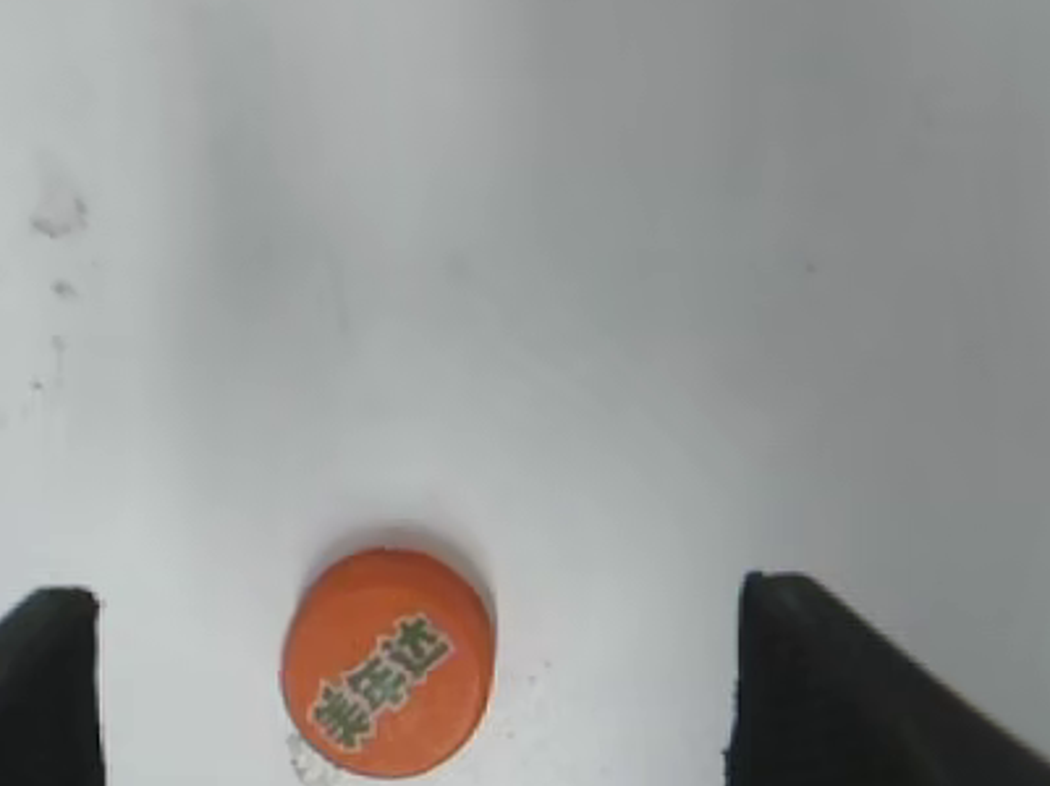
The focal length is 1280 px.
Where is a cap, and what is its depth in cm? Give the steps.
Pixel: (388, 656)
Edges: (388, 548), (388, 776)
Span in pixels = 776 - 548 = 228 px
Real span ≈ 3.1 cm
Depth = focal length * real span / span in pixels = 1280 * 3.1 / 228 = 17.4 cm
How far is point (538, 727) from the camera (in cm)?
18.2
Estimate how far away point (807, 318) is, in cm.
16.5
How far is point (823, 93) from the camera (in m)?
0.16
